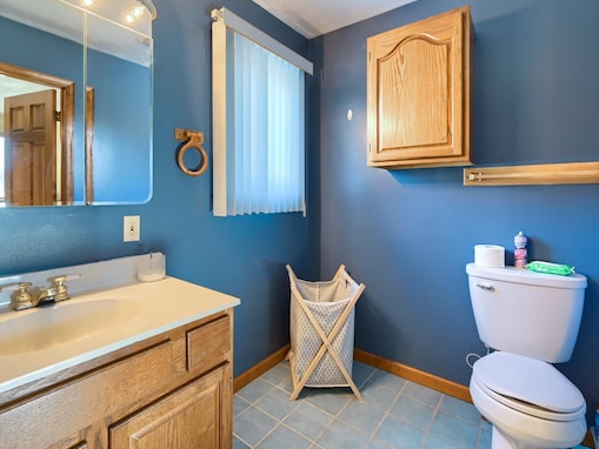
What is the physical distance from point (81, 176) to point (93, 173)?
0.15 feet

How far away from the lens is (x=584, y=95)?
149 cm

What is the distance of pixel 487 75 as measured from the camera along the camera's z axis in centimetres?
170

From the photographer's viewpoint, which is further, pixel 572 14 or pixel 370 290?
pixel 370 290

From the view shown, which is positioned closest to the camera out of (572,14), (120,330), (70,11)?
(120,330)

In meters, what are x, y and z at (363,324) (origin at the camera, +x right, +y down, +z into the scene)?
(0.46, 0.72, 2.26)

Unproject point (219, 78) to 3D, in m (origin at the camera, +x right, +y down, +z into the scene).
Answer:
(-0.43, -0.78, 1.59)

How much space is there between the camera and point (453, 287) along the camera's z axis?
1874 millimetres

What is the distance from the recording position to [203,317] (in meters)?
1.00

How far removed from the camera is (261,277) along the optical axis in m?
2.02

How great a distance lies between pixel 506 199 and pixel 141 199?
1864 millimetres

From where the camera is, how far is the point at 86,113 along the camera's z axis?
1177 mm

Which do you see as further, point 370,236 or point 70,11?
point 370,236

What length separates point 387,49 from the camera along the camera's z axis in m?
1.70

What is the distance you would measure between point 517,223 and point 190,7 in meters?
2.04

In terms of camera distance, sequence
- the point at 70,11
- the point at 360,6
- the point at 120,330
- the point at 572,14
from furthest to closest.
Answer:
1. the point at 360,6
2. the point at 572,14
3. the point at 70,11
4. the point at 120,330

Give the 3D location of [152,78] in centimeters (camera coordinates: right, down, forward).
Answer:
(-68, -67, 136)

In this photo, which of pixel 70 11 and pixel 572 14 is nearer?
pixel 70 11

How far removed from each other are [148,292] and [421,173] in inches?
65.1

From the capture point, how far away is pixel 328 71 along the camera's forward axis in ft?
7.44

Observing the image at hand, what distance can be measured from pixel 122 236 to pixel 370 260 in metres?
1.55

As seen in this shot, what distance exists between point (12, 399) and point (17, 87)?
3.26 feet

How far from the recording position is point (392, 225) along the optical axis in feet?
6.79
